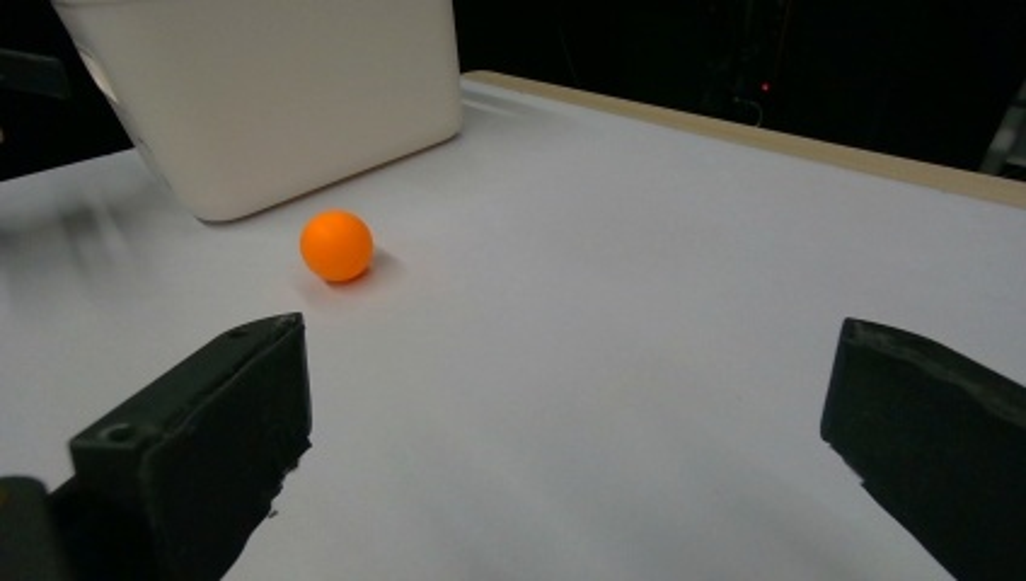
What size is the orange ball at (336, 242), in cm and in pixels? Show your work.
Physical size ≈ 3.9 cm
Endpoints: (336, 211), (336, 282)
Size in pixels = 282 - 211 = 71 px
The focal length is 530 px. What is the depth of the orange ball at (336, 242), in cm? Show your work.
Depth = focal length × physical size / size in pixels = 530 × 3.9 / 71 = 29.1 cm
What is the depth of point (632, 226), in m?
0.33
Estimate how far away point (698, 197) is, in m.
0.35
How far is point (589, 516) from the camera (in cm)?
17.5
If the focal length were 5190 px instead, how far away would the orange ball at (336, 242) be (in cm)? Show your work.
Depth = focal length × physical size / size in pixels = 5190 × 3.9 / 71 = 285.1 cm
